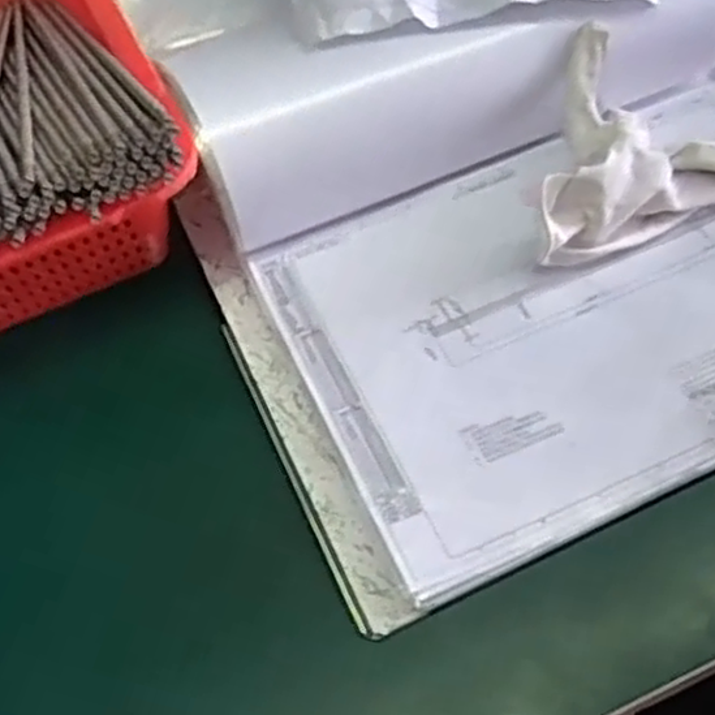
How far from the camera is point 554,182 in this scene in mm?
459

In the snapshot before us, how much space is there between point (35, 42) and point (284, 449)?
0.941ft

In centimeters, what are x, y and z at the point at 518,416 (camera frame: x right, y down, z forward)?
(7.5, 2.7, 43.6)

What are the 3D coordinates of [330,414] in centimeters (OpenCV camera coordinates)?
(-1.3, 2.7, 44.6)

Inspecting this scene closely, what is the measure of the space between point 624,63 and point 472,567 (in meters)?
0.291

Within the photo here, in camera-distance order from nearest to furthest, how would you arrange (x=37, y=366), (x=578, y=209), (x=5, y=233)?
(x=5, y=233)
(x=578, y=209)
(x=37, y=366)

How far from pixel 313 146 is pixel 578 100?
14.0 cm

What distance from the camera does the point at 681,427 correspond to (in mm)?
423

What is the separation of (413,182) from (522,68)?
84 millimetres

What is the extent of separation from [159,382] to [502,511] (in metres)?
0.218

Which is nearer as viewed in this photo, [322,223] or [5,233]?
[5,233]

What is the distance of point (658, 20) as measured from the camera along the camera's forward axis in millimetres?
500

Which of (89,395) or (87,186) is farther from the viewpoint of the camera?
(89,395)

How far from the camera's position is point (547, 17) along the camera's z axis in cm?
48.1

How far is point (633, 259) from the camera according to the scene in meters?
0.479

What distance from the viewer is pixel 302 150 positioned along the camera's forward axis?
49.1 centimetres

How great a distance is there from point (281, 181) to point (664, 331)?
20.7cm

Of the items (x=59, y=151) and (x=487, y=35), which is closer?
(x=59, y=151)

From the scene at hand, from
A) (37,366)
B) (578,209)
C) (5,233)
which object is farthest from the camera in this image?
(37,366)

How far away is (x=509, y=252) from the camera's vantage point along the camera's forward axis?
19.46 inches

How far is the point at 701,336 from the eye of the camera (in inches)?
17.68

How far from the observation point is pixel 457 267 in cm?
49.0

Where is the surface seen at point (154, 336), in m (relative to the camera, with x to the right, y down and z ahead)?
(-0.113, -0.012, 0.531)
